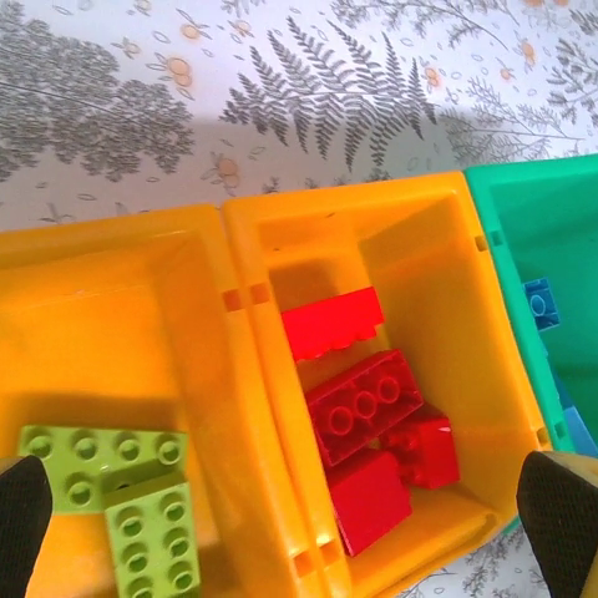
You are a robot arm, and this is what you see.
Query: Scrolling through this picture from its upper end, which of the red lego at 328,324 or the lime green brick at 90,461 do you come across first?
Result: the red lego
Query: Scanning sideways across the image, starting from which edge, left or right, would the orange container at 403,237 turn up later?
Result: left
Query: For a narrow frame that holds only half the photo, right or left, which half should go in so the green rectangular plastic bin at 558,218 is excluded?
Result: left
